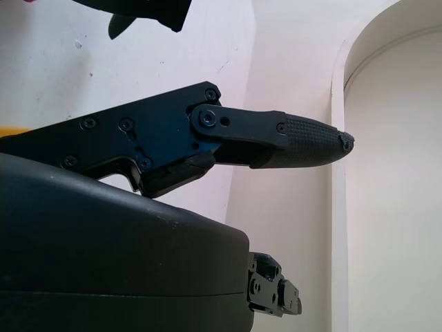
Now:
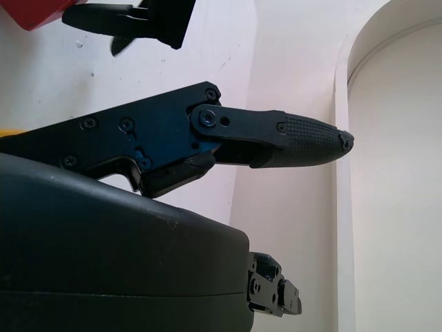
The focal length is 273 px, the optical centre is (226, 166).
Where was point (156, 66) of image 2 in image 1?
[155, 65]
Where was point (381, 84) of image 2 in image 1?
[377, 89]
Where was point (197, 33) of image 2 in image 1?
[196, 34]
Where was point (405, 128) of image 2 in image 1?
[400, 132]
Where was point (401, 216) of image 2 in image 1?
[395, 219]
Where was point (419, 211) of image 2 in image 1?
[413, 214]
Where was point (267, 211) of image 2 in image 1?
[263, 212]
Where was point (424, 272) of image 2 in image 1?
[417, 275]
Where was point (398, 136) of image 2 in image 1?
[393, 140]
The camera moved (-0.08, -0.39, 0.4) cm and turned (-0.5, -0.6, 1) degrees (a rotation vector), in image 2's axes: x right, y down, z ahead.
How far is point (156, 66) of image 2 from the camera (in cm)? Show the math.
In image 1: (155, 65)
Lens distortion: small
Corrected for the turn = (155, 65) rotated by (0.5, 0.6, -1) degrees = (156, 64)
Disparity in y = 64 - 66 = -2 px, too small to triangulate
Estimated depth ≈ 35.3 cm
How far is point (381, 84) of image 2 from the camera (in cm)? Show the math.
In image 1: (377, 89)
Lens distortion: small
Corrected for the turn = (377, 89) rotated by (0.5, 0.6, -1) degrees = (380, 83)
Disparity in x = 380 - 381 = -1 px, too small to triangulate
Estimated depth ≈ 85.3 cm
